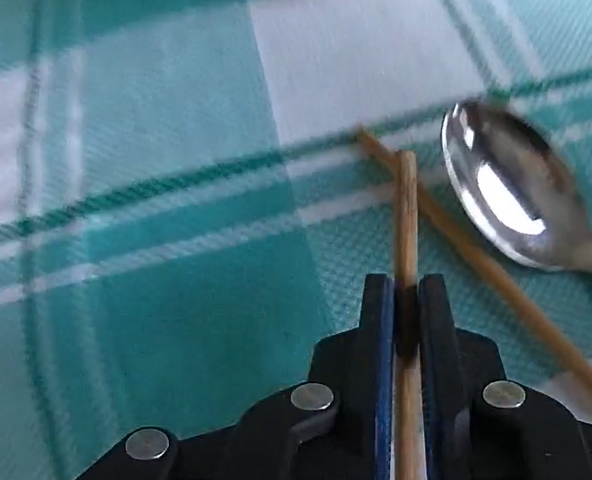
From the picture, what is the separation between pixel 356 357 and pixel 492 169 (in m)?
0.081

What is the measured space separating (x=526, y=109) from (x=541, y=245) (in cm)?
5.7

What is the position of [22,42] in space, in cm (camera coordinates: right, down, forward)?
(-12.9, -8.2, 21.0)

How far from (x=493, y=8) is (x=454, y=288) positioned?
120 mm

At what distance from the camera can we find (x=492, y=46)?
7.34 inches

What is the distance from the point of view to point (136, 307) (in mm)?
164

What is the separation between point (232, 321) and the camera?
160 millimetres

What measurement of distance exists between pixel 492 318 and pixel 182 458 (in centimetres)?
10.9

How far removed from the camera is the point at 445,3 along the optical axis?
196 mm

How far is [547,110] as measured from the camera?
17.5 centimetres

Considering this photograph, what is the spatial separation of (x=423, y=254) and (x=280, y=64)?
0.290ft

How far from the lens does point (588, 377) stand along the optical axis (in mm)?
139

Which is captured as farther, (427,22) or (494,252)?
(427,22)

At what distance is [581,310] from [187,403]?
0.402 ft

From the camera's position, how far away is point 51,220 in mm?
178

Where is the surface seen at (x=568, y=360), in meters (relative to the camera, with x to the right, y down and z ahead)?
(0.079, 0.039, 0.143)

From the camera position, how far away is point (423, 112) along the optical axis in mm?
179

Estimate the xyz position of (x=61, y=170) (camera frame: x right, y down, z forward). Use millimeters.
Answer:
(-88, -22, 184)

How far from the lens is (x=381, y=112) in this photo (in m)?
0.180

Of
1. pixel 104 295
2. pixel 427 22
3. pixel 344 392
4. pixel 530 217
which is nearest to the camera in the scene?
pixel 344 392

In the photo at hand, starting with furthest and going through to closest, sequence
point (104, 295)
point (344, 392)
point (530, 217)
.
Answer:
point (104, 295) > point (530, 217) > point (344, 392)

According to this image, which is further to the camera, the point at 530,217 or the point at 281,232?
the point at 281,232

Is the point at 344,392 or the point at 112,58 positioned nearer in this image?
the point at 344,392
